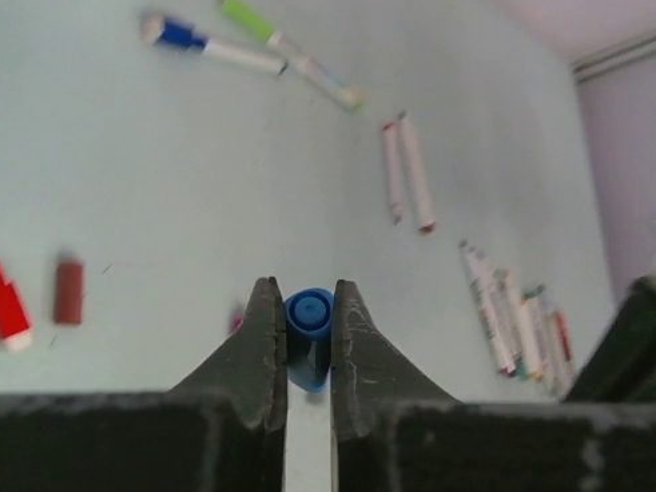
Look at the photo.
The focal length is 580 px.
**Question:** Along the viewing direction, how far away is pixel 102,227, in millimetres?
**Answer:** Approx. 301 mm

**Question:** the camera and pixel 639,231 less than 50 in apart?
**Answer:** Yes

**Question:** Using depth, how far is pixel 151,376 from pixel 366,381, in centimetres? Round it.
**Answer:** Approx. 25 cm

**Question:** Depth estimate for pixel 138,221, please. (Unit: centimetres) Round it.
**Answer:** Approx. 32 cm

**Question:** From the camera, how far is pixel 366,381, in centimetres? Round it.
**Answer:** Approx. 8 cm

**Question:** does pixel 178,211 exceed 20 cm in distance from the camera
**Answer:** Yes

